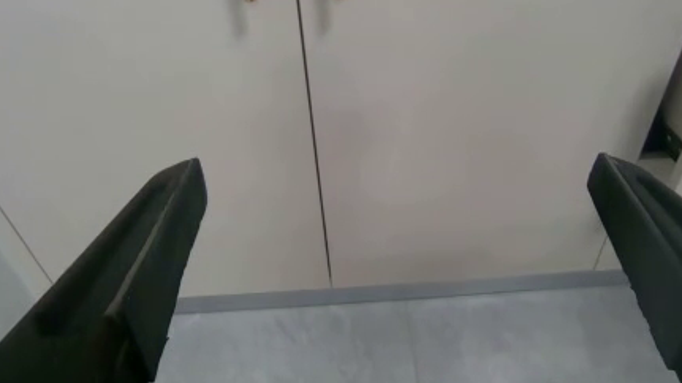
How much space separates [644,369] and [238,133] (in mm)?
689

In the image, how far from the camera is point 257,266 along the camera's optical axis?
0.709 meters

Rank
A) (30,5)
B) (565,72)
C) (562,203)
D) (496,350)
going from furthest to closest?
(496,350)
(562,203)
(565,72)
(30,5)

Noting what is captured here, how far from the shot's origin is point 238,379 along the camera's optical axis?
0.770 metres

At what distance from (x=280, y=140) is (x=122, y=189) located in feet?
0.656

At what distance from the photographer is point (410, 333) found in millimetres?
804

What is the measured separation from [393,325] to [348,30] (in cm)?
49.5

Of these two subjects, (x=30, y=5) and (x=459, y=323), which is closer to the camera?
(x=30, y=5)

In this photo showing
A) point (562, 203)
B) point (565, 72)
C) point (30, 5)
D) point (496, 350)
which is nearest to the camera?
point (30, 5)

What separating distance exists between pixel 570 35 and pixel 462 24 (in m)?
0.115

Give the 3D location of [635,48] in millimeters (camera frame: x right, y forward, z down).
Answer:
(310, 522, -151)

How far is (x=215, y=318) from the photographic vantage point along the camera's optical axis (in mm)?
842

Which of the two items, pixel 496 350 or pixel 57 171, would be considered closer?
pixel 57 171

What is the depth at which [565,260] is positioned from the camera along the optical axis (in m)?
0.744

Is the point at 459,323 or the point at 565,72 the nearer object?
the point at 565,72

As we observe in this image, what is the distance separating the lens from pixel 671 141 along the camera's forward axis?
0.588 metres

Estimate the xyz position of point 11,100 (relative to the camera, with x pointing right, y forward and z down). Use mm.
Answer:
(-332, 526, -92)

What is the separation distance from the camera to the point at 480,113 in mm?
566

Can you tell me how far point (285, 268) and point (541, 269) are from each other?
0.382m

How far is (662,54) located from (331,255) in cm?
46.2

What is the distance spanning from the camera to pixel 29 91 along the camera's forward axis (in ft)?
1.707

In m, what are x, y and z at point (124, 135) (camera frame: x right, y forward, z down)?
(-0.233, 0.560, -0.060)

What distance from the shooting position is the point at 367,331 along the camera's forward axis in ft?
2.653
